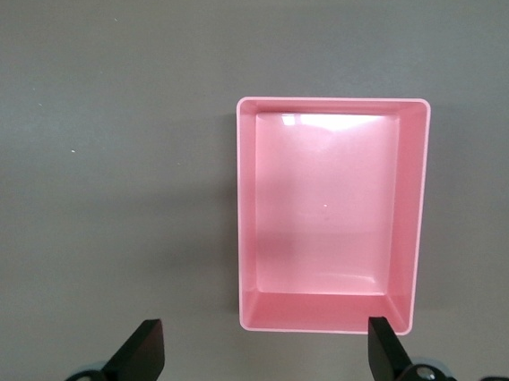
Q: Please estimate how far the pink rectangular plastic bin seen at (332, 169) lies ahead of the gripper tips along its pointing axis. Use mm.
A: 387 millimeters
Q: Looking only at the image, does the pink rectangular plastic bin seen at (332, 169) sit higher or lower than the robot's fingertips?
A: Higher
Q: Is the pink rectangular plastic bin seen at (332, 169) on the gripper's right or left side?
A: Right
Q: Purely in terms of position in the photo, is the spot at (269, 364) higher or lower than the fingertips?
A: Lower
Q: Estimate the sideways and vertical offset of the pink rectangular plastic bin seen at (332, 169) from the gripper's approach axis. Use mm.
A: Right: 81 millimeters, up: 59 millimeters
